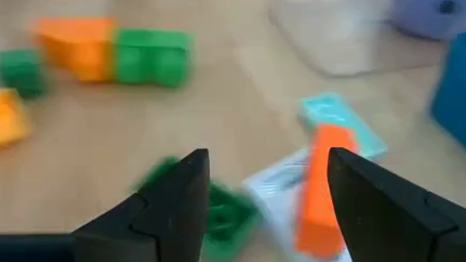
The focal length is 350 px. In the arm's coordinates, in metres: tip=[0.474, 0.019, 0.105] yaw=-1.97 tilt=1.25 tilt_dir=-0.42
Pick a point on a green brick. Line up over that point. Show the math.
Green brick: at (224, 214)
Where the gripper would land: below the image
Offset right in the image ≈ -0.013 m
Offset up in the image ≈ 0.034 m
Image right, in the arm's axes = (cos(yaw), sin(yaw)) = (cos(-1.97), sin(-1.97)) = (-0.389, -0.921)
Image up, in the arm's axes = (-sin(yaw), cos(yaw)) = (0.921, -0.389)
Move = offset right × image right + offset up × image up = -0.013 × (-0.389, -0.921) + 0.034 × (0.921, -0.389) = (0.036, -0.001) m
Target = tip + move = (0.474, 0.019) + (0.036, -0.001) = (0.510, 0.018) m
Length of the move = √(0.036² + (-0.001)²) = 0.036 m
Already lined up (within 0.02 m)? 0.036 ≥ 0.02, so no
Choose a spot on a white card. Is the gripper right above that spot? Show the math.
White card: at (281, 188)
Where the gripper would land: below the image
Offset right in the image ≈ 0.020 m
Offset up in the image ≈ 0.053 m
Image right, in the arm's axes = (cos(yaw), sin(yaw)) = (cos(-1.97), sin(-1.97)) = (-0.389, -0.921)
Image up, in the arm's axes = (-sin(yaw), cos(yaw)) = (0.921, -0.389)
Move = offset right × image right + offset up × image up = 0.020 × (-0.389, -0.921) + 0.053 × (0.921, -0.389) = (0.041, -0.039) m
Target = tip + move = (0.474, 0.019) + (0.041, -0.039) = (0.515, -0.020) m
Length of the move = √(0.041² + (-0.039)²) = 0.057 m
Lined up (within 0.02 m)? 0.057 ≥ 0.02, so no
